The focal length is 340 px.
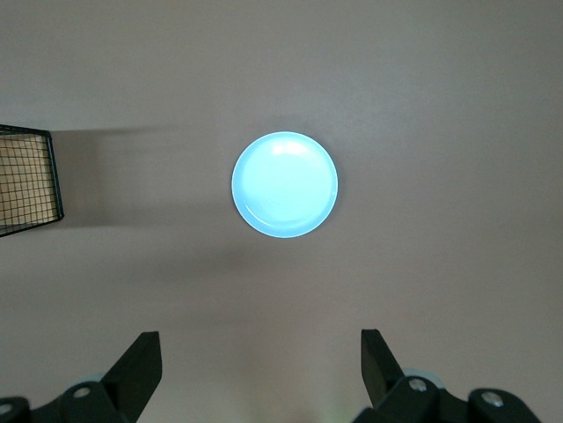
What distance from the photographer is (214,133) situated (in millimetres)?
595

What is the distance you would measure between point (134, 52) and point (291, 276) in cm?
47.8

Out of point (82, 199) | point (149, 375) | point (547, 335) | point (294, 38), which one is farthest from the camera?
point (547, 335)

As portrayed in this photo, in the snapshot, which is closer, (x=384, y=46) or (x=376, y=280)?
(x=384, y=46)

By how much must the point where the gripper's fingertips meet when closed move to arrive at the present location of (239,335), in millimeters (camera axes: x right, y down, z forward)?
(-74, 177, 493)

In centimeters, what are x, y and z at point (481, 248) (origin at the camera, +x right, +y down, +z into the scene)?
(36.8, 6.5, 62.9)

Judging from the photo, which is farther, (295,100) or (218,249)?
(218,249)

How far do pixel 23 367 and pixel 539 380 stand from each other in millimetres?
1026

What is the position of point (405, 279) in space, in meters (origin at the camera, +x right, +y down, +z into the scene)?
(0.228, 0.126, 0.639)

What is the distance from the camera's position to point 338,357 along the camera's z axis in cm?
66.5

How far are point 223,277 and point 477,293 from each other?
0.484 meters

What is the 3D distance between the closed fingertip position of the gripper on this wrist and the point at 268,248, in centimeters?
46.6

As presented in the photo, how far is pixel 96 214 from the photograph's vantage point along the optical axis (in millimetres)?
618

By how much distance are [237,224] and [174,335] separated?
0.254m

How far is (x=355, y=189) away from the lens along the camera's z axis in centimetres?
61.2

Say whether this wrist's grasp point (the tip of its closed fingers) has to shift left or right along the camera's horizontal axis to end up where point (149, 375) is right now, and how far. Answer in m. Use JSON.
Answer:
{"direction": "left", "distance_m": 0.044}

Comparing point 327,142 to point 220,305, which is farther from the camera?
point 220,305

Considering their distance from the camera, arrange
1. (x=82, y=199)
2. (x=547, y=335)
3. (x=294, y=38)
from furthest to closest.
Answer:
(x=547, y=335), (x=82, y=199), (x=294, y=38)

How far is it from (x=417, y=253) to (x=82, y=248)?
62.3cm

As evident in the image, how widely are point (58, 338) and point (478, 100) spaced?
896 mm

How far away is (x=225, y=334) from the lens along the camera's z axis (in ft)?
2.156

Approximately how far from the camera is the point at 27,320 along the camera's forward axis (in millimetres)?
652

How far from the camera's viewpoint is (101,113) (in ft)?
1.930

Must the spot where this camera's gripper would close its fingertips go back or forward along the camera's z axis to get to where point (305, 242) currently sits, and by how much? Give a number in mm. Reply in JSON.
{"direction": "forward", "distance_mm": 464}

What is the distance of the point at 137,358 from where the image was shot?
0.125m

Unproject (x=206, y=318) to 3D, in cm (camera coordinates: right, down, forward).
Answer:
(-14.9, 20.2, 65.2)

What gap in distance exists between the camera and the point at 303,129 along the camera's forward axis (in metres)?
0.594
